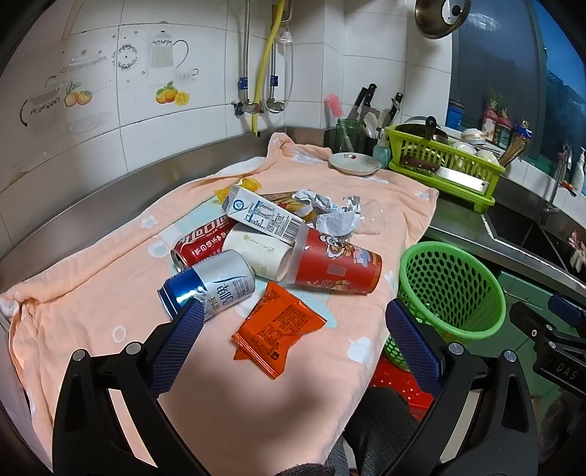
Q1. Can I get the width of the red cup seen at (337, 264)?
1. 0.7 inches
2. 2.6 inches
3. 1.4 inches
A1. 2. 2.6 inches

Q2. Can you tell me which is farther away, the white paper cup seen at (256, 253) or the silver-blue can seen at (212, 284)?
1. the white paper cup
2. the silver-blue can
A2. 1. the white paper cup

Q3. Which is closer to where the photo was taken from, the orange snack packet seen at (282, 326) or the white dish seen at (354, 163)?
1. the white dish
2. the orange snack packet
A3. 2. the orange snack packet

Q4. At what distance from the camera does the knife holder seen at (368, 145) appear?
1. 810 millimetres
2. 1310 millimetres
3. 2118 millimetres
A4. 1. 810 millimetres

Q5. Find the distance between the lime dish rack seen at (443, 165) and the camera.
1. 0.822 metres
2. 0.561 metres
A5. 2. 0.561 metres

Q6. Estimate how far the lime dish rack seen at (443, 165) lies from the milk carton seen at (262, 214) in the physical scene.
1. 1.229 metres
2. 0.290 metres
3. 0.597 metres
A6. 3. 0.597 metres

